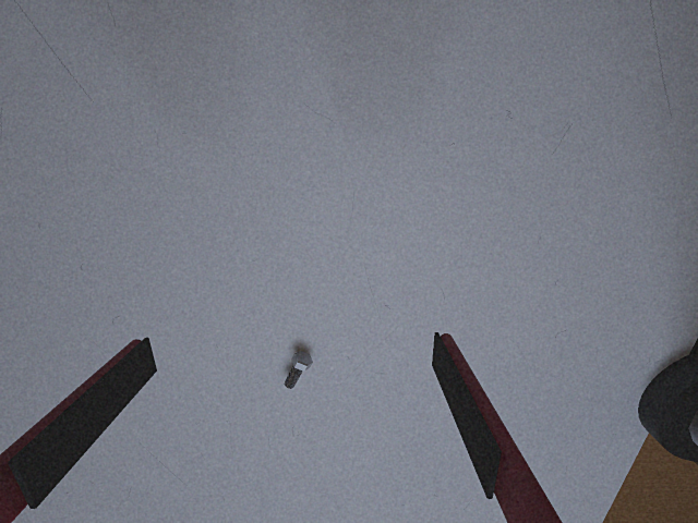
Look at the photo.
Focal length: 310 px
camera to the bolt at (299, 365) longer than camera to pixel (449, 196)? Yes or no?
yes

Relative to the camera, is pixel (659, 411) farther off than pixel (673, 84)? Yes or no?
yes

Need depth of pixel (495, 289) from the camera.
around 7.9 inches

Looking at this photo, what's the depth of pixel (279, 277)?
around 7.8 inches

